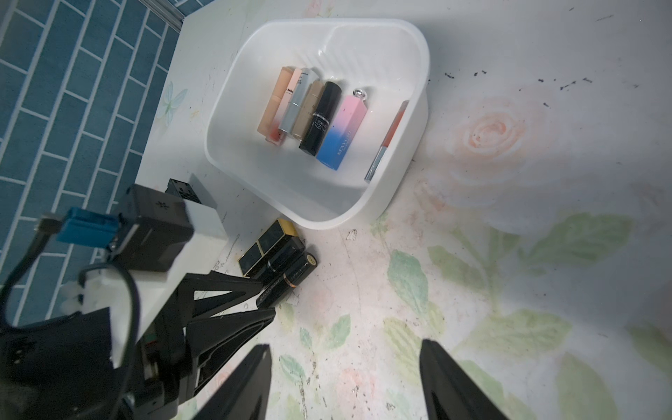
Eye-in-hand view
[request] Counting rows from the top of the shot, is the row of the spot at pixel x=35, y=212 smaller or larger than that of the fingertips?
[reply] Smaller
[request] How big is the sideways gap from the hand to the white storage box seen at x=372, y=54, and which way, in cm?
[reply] Right by 3 centimeters
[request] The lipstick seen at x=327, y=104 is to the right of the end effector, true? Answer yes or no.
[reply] No
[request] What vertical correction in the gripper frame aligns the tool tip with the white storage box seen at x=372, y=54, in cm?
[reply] Up by 12 centimeters
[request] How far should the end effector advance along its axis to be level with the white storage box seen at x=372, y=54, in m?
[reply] Around 0.20 meters
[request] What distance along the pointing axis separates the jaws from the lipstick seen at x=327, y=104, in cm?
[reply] Around 22 centimeters
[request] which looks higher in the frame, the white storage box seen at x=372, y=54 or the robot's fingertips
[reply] The white storage box seen at x=372, y=54
